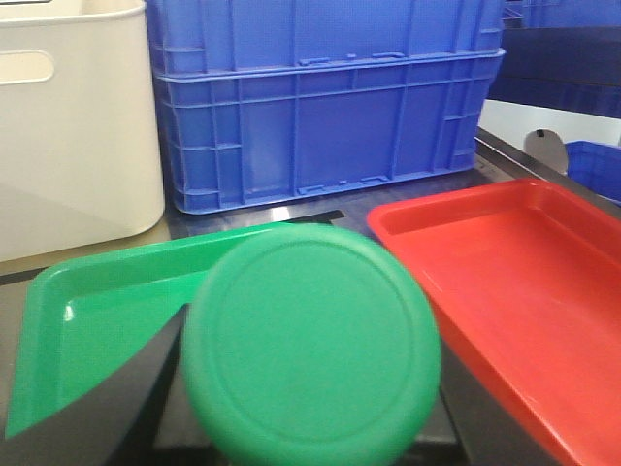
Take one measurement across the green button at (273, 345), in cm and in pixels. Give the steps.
Real size ~ 3.9 cm
Edge pixels: (182, 345), (438, 345)
Apparent size = 438 - 182 = 256 px
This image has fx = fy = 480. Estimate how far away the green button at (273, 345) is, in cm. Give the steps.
Depth = focal length * real size / apparent size = 480 * 3.9 / 256 = 7.3 cm
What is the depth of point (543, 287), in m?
0.472
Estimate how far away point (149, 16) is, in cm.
46.1
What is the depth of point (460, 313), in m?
0.397
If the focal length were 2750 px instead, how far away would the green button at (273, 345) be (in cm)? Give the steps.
Depth = focal length * real size / apparent size = 2750 * 3.9 / 256 = 41.9 cm
